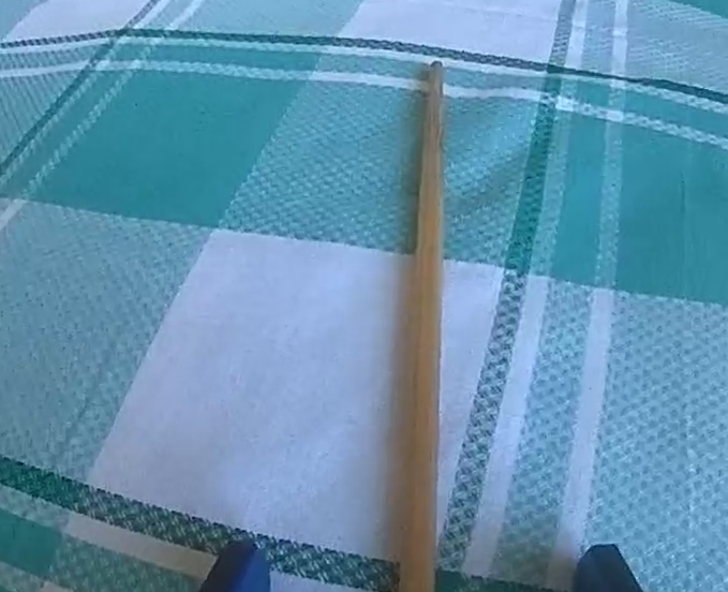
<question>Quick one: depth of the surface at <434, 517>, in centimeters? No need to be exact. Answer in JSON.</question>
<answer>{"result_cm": 12}</answer>
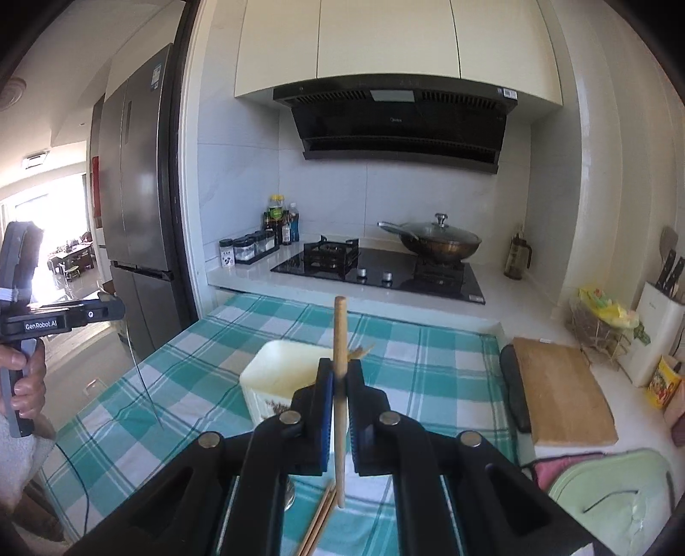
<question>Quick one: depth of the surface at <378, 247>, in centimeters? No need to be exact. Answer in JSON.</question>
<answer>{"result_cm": 125}</answer>
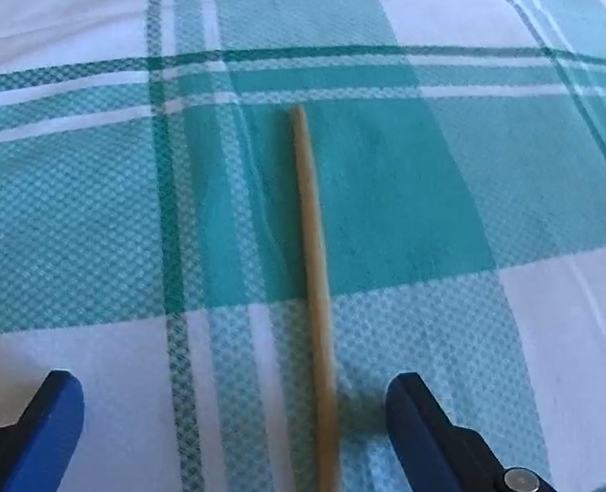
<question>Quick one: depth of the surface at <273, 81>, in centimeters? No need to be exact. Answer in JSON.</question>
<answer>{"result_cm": 17}</answer>
